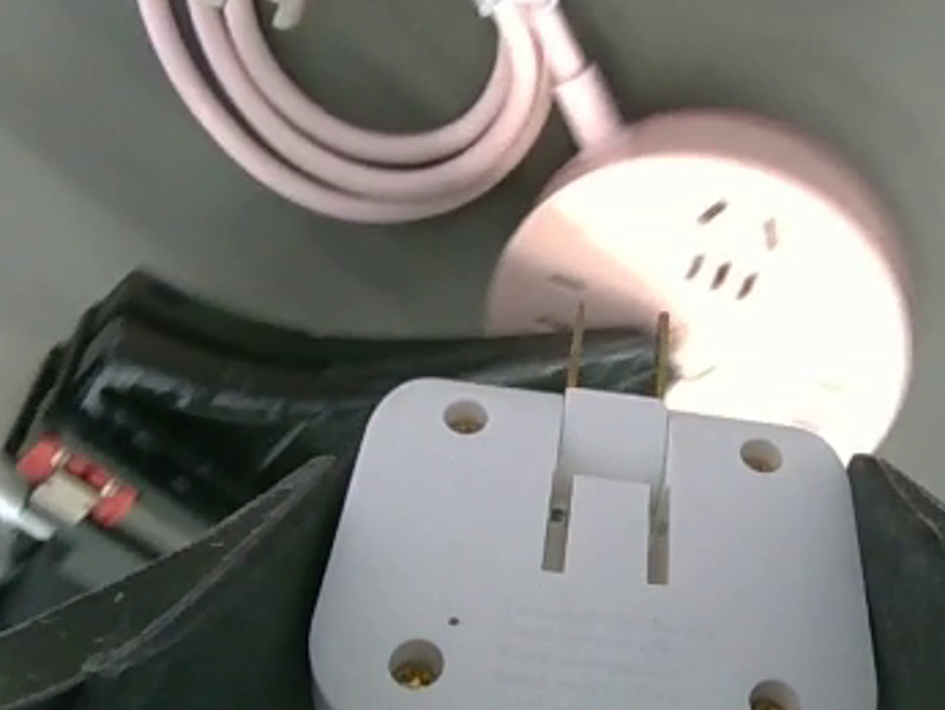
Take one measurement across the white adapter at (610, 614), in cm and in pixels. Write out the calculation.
True span ≈ 6.4 cm
Edges: (323, 583), (871, 643)
Apparent span = sqrt((871 - 323)^2 + (643 - 583)^2) = 551 px
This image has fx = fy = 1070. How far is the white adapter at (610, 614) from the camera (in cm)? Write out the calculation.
Depth = focal length * true span / apparent span = 1070 * 6.4 / 551 = 12.4 cm
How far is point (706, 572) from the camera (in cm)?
12.9
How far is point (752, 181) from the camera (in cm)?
23.2
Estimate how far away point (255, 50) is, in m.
0.262
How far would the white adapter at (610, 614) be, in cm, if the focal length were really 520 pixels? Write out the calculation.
Depth = focal length * true span / apparent span = 520 * 6.4 / 551 = 6.0 cm
